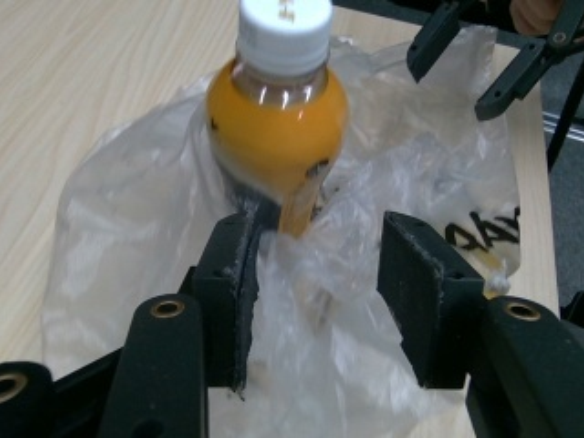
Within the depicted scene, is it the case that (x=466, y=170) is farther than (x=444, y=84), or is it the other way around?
(x=444, y=84)

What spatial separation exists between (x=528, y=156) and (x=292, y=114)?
264 millimetres

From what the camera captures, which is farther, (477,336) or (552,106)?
(552,106)

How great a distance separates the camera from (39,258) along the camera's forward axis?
24.8 cm

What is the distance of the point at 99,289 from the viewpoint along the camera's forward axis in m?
0.172

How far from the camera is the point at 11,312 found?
23.0 centimetres

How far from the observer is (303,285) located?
0.588ft

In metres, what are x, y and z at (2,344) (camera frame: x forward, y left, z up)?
(0.221, 0.165, -0.071)

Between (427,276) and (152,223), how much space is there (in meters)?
0.136

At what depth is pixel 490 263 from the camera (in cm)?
20.4

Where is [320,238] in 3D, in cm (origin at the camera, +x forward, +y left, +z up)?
(20.3, -1.4, -1.0)

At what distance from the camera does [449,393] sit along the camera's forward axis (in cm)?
22.7

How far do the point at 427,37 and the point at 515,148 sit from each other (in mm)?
150

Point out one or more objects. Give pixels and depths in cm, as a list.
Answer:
- plastic bag (135, 208): 18.1 cm

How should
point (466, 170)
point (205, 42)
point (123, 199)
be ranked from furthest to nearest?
1. point (205, 42)
2. point (466, 170)
3. point (123, 199)

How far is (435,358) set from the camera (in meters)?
0.077

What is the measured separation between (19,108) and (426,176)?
311 millimetres

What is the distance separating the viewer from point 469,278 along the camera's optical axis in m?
0.073
